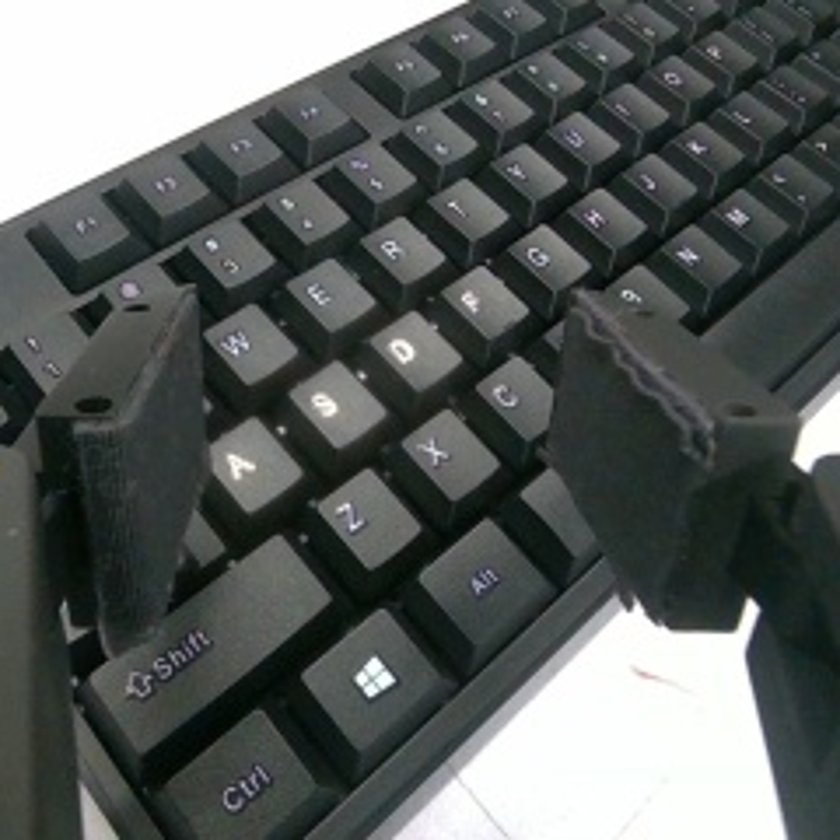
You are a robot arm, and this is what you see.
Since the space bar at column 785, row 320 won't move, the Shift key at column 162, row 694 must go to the right in the image to meet it.
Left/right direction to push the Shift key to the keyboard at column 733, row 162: right.
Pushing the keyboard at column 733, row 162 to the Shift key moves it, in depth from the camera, closer
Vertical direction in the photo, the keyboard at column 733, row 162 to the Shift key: down.
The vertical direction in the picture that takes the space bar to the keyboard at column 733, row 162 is up.
